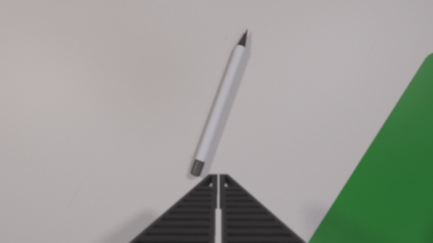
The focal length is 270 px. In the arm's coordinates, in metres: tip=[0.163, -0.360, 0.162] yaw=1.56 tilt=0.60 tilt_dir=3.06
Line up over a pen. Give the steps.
Pen: at (219, 107)
Going straight down, the gripper lands at: (214, 166)
Gap right in the image ≈ 0.004 m
Gap up in the image ≈ 0.047 m
Image right, in the arm's axes = (cos(yaw), sin(yaw)) = (cos(1.56), sin(1.56)) = (0.011, 1.000)
Image up, in the arm's axes = (-sin(yaw), cos(yaw)) = (-1.000, 0.011)
Move = gap right × image right + gap up × image up = 0.004 × (0.011, 1.000) + 0.047 × (-1.000, 0.011) = (-0.047, 0.005) m
New position = tip + move = (0.163, -0.360) + (-0.047, 0.005) = (0.116, -0.355) m
Length of the move = √((-0.047)² + 0.005²) = 0.047 m
Already lined up (within 0.02 m)? 0.047 ≥ 0.02, so no
